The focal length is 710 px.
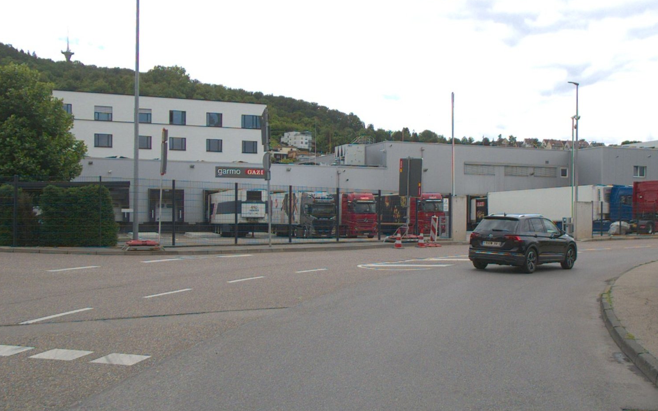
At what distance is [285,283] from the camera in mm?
15082

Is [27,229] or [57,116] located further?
[57,116]

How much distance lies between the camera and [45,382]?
6.34 m

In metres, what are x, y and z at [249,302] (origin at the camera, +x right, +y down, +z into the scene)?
(-1.34, 1.56, 12.05)

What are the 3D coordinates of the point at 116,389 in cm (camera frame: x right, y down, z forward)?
(-183, 151, 619)

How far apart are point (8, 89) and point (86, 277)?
86.9ft

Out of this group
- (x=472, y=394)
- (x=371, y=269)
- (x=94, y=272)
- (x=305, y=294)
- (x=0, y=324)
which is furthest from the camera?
(x=371, y=269)

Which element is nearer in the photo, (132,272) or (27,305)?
(27,305)

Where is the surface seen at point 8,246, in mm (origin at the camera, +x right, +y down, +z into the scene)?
(-9931, 1206, 22510)

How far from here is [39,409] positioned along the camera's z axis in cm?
554

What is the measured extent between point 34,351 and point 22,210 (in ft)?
52.8

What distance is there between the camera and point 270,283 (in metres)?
14.9

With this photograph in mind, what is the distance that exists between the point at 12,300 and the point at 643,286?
1233cm

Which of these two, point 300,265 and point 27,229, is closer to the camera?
point 300,265

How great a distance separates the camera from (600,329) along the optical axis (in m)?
10.5

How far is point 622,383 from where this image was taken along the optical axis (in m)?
7.13

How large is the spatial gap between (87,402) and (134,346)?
2.28 m

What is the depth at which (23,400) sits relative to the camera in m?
5.80

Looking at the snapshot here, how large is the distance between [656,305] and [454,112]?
2373cm

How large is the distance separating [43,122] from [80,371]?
34.1 m

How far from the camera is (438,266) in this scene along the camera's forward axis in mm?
21108

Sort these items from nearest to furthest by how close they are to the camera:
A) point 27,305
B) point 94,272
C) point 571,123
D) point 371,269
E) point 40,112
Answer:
point 27,305
point 94,272
point 371,269
point 40,112
point 571,123

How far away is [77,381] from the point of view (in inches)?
255
